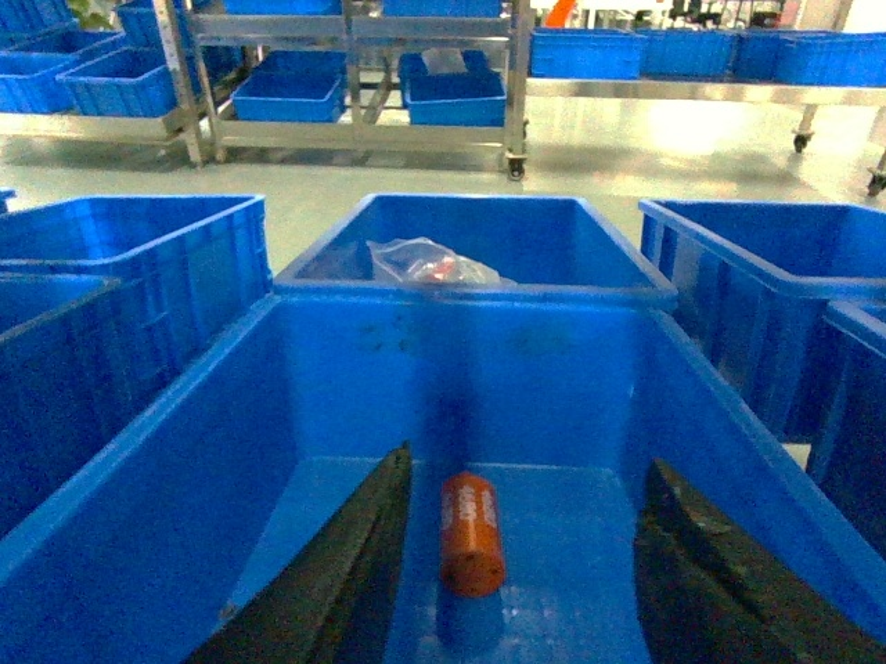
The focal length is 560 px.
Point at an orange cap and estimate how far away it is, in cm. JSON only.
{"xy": [472, 570], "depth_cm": 36.4}
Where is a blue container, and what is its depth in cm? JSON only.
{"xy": [755, 269], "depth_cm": 51.4}
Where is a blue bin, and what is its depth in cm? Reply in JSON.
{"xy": [503, 418], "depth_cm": 48.5}
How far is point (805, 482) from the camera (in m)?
0.246
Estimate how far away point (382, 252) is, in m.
0.727
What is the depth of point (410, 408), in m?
0.483
